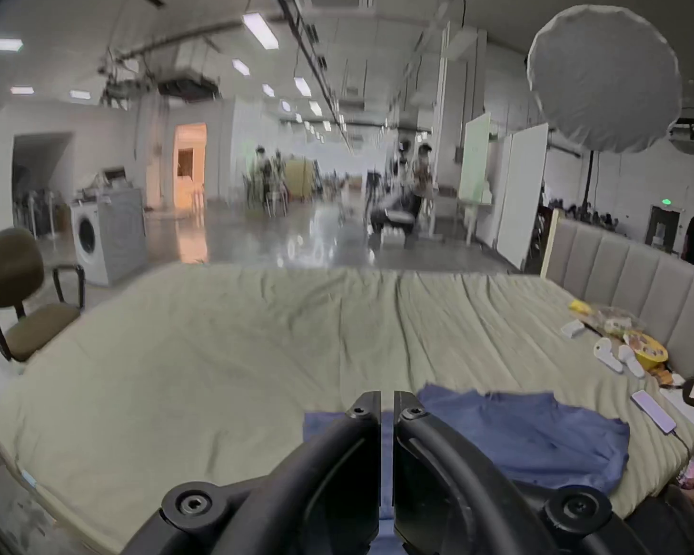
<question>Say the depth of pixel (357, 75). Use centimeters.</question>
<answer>649.4 cm.</answer>
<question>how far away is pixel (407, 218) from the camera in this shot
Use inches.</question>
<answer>159.3 in.</answer>
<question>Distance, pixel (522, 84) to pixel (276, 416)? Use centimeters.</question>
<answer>833.6 cm.</answer>
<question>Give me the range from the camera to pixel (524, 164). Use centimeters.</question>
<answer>257.2 cm.</answer>
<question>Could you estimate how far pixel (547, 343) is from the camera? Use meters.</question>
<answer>0.641 m.</answer>
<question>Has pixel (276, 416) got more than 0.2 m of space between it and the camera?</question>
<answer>Yes.</answer>
